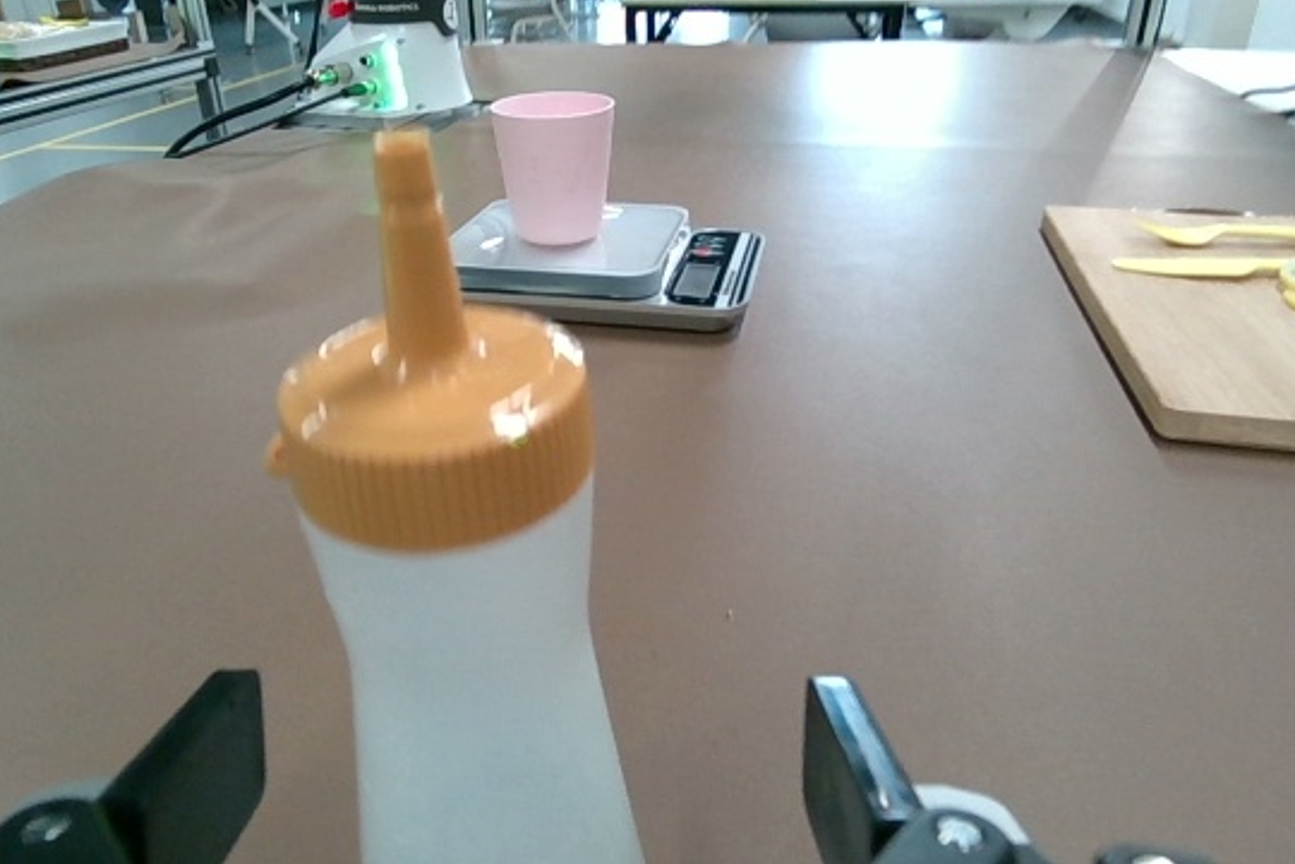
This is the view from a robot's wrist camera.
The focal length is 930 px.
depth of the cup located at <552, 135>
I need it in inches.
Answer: Depth: 21.3 in.
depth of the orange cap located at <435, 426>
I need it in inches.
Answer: Depth: 5.5 in.
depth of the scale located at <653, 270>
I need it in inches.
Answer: Depth: 21.7 in.
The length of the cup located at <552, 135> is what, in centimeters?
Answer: It measures roughly 9.4 cm.
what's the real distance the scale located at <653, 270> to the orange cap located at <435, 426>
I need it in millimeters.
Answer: approx 420 mm
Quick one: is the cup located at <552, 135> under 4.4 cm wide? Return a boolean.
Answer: false
